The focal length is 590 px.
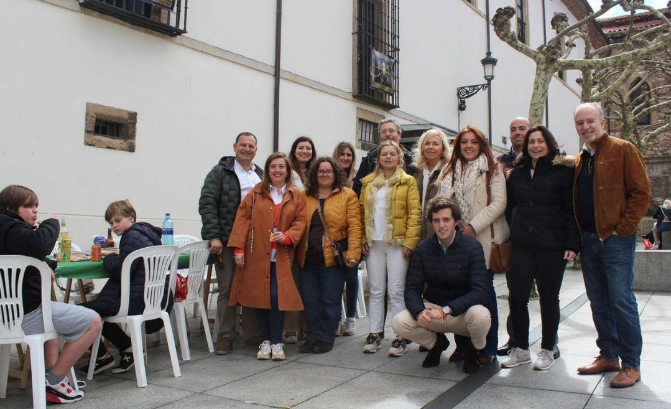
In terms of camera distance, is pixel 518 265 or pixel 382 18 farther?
pixel 382 18

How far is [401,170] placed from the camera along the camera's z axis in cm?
468

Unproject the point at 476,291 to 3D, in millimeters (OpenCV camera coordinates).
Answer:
(949, 584, 3940)

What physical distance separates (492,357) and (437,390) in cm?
77

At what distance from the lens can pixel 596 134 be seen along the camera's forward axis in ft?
12.2

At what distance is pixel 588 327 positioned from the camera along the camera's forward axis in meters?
5.58

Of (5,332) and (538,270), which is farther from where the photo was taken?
(538,270)

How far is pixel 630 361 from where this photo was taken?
3.65 meters

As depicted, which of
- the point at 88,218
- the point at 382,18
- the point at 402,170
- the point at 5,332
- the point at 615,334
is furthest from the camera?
the point at 382,18

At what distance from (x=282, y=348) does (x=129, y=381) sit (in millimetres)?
1137

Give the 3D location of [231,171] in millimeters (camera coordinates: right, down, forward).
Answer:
(-888, -282, 5026)

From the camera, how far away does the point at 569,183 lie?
12.9ft

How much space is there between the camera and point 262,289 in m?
4.54

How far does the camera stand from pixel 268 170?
4725 mm

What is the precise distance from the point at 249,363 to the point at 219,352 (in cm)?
43

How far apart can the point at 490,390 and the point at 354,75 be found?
27.5ft

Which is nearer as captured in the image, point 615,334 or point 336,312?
point 615,334

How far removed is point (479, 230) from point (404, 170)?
0.95 m

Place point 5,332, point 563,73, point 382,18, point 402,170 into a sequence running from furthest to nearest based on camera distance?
point 563,73 > point 382,18 > point 402,170 > point 5,332

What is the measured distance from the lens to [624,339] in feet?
12.0

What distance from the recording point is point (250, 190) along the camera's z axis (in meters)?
4.91

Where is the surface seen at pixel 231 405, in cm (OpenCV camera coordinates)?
(-60, 117, 343)

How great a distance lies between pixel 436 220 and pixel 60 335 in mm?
2492
